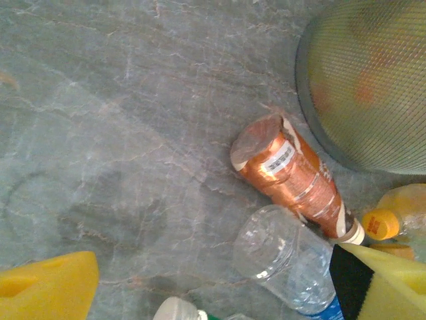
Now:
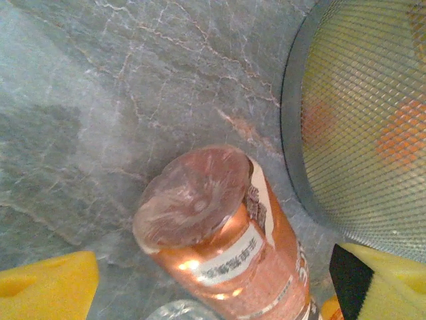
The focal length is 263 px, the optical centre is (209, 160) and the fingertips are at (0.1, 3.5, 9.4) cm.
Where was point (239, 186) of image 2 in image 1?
[277, 125]
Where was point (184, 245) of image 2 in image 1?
[257, 155]
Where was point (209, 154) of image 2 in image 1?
[260, 121]
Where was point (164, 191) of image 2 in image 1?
[242, 144]
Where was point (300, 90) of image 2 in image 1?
[306, 80]
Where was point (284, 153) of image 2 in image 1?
[307, 122]
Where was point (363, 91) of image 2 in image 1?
[339, 70]
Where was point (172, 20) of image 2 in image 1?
[225, 62]
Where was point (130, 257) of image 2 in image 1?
[229, 189]
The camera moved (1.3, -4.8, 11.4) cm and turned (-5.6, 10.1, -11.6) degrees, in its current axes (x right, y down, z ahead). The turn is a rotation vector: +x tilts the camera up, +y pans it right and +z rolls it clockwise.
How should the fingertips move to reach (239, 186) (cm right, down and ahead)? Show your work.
Same point in image 1: (277, 125)
Lens distortion: small
Corrected for the turn = (277, 125) rotated by (5.6, -10.1, 11.6) degrees = (238, 110)
Shift in y = 110 - 186 = -76 px
Pixels from centre = 110 - 160 = -50 px
Depth = (focal length × move down - pixels from centre × move ahead) / shift = (263 × (-4.8) - (-50) × 11.4) / (-76) = (-1262.4 - (-570)) / (-76) = -692.4 / (-76) = 9.1 cm
Right of the camera = (x - centre x) × depth / focal length = (239 - 209) × 9.1 / 263 = 1.0 cm
Down from the camera = (y - centre y) × depth / focal length = (186 - 160) × 9.1 / 263 = 0.9 cm
Offset = (right, down, depth) - fingertips = (1.0, 0.9, 9.1) - (0.1, 3.5, 9.4) = (0.9, -2.6, -0.3) cm
Would closing now pinch that exact spot? no
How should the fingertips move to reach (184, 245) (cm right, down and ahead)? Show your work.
Same point in image 1: (257, 155)
Lens distortion: small
Corrected for the turn = (257, 155) rotated by (5.6, -10.1, 11.6) degrees = (213, 135)
Shift in y = 135 - 245 = -110 px
Pixels from centre = 135 - 160 = -25 px
Depth = (focal length × move down - pixels from centre × move ahead) / shift = (263 × (-4.8) - (-25) × 11.4) / (-110) = (-1262.4 - (-285)) / (-110) = -977.4 / (-110) = 8.9 cm
Right of the camera = (x - centre x) × depth / focal length = (184 - 209) × 8.9 / 263 = -0.8 cm
Down from the camera = (y - centre y) × depth / focal length = (245 - 160) × 8.9 / 263 = 2.9 cm
Offset = (right, down, depth) - fingertips = (-0.8, 2.9, 8.9) - (0.1, 3.5, 9.4) = (-0.9, -0.6, -0.5) cm
Would closing now pinch that exact spot? yes
